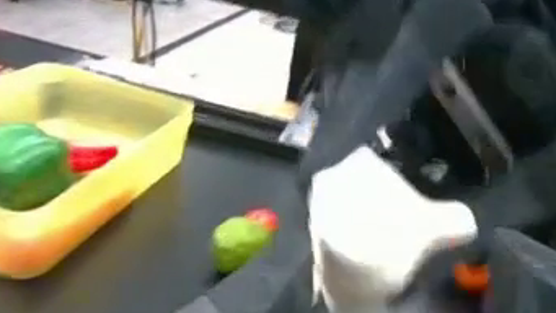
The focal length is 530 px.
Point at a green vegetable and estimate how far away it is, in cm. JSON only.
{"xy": [243, 237], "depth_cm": 43.1}
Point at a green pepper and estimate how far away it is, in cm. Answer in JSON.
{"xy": [12, 170], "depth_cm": 40.9}
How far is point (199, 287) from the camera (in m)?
0.423
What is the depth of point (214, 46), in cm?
358.4
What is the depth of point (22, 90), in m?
0.564
